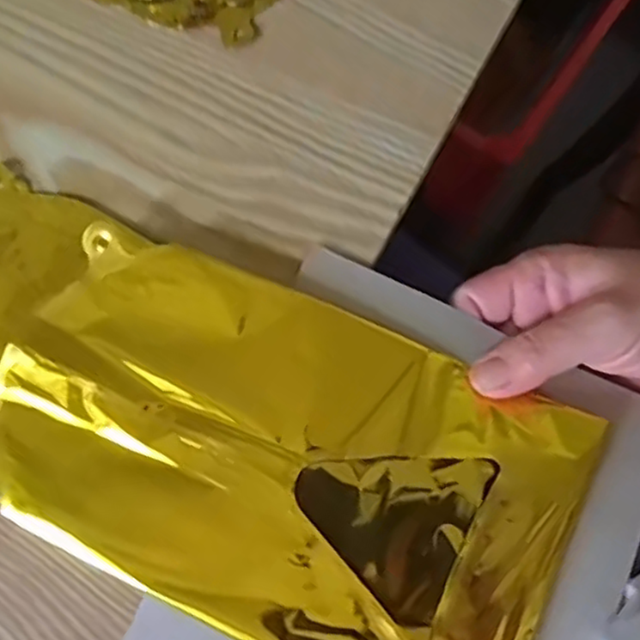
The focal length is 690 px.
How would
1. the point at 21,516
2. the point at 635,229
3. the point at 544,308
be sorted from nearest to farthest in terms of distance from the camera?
the point at 21,516 → the point at 544,308 → the point at 635,229

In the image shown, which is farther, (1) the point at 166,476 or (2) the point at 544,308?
(2) the point at 544,308

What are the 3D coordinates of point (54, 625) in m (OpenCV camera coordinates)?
(-0.103, 0.119, 0.252)

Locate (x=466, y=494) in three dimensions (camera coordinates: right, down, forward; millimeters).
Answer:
(56, 68, 267)

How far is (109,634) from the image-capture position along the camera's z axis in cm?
25.2

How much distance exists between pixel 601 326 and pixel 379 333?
83mm

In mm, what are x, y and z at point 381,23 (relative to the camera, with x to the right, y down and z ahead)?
(28, -137, 342)

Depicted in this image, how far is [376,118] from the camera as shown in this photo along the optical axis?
12.84 inches

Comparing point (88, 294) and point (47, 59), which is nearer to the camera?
point (88, 294)

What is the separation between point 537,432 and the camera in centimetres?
27.7

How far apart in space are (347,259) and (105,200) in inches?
4.31

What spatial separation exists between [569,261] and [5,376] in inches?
9.13

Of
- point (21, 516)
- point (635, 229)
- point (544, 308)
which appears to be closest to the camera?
point (21, 516)

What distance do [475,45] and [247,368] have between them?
184mm

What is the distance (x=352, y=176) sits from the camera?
1.038ft

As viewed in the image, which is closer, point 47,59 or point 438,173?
point 47,59

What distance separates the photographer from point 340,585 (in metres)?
0.249

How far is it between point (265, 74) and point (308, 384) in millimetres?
148

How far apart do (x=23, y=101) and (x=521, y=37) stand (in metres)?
0.664

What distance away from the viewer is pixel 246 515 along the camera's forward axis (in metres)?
0.258

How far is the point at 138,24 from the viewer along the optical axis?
33.3 cm

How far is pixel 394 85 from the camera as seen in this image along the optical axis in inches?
13.07

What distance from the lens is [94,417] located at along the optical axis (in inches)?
10.55
